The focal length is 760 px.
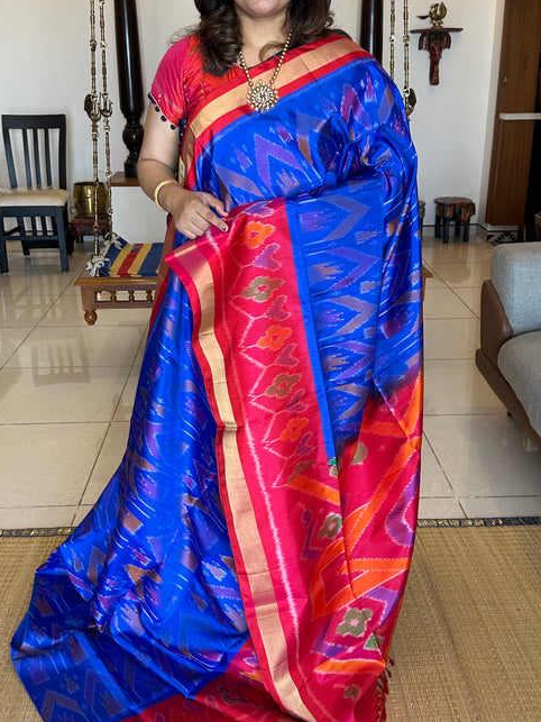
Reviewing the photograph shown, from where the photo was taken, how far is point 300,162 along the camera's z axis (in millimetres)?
1374

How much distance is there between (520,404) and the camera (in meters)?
2.40

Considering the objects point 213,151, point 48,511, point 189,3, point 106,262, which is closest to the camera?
point 213,151

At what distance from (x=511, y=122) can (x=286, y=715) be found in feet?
15.2

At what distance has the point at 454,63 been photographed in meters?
5.35

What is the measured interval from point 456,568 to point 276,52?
4.36 ft

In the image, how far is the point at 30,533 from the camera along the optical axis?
6.97 feet

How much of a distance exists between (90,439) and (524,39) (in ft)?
13.4

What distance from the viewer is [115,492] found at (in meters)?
1.70

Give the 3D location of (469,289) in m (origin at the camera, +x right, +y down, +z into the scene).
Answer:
(1.15, -0.42, 4.38)

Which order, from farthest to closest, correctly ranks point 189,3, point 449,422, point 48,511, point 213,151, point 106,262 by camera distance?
point 189,3
point 106,262
point 449,422
point 48,511
point 213,151

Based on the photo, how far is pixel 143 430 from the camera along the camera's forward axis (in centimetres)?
156

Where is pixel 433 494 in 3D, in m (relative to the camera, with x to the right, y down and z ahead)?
(0.50, 0.40, 2.32)

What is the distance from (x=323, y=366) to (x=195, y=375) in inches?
9.9

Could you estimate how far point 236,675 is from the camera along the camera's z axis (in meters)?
1.57

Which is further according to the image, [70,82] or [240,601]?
[70,82]

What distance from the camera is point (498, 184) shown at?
17.5ft

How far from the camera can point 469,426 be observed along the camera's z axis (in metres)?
2.76

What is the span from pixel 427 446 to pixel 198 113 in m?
1.58

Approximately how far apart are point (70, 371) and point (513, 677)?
2261 mm

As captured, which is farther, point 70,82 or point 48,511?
point 70,82

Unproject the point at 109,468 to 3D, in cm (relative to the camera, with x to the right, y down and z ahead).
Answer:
(-52, 35, 246)

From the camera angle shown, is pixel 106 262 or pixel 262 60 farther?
pixel 106 262
